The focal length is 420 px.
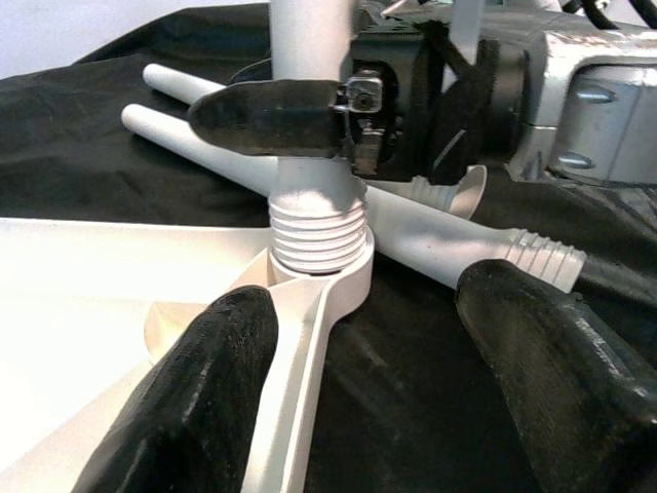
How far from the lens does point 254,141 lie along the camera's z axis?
167 millimetres

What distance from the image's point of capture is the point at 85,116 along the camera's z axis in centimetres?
36.4

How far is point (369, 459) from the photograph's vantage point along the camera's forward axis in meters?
0.167

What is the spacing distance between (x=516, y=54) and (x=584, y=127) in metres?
0.034

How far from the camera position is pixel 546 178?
0.152 m

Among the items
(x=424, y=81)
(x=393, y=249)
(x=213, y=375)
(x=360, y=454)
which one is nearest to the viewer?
(x=213, y=375)

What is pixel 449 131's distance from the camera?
13.7 centimetres

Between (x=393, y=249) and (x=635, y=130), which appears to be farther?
(x=393, y=249)

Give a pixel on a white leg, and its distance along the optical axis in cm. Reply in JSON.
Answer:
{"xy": [316, 195], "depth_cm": 18.5}

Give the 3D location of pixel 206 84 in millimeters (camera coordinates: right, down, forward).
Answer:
(-106, -138, 354)

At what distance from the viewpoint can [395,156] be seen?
144 mm

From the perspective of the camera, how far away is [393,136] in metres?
0.137

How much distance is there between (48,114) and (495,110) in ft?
1.232

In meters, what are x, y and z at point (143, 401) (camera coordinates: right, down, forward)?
(-0.027, 0.022, 0.060)

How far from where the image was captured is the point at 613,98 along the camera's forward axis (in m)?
0.132

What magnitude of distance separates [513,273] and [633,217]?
0.779 feet

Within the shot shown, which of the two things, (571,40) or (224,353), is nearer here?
(224,353)

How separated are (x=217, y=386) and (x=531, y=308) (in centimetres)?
5.6
